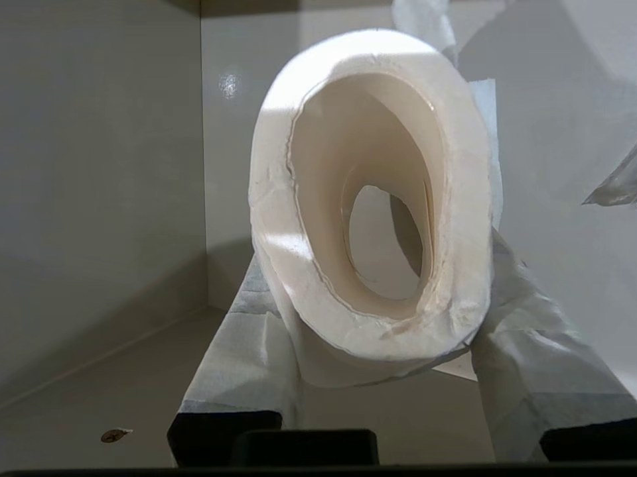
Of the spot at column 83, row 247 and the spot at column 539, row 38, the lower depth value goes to the spot at column 539, row 38.
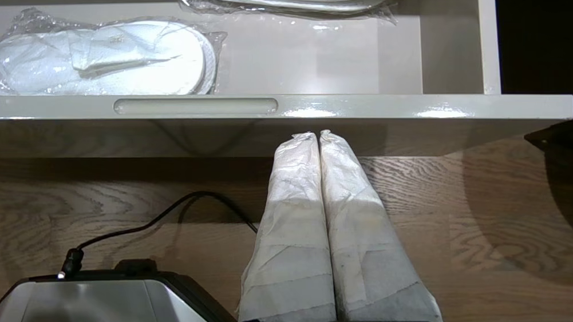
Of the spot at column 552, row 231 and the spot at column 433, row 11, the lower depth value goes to the spot at column 433, row 11.
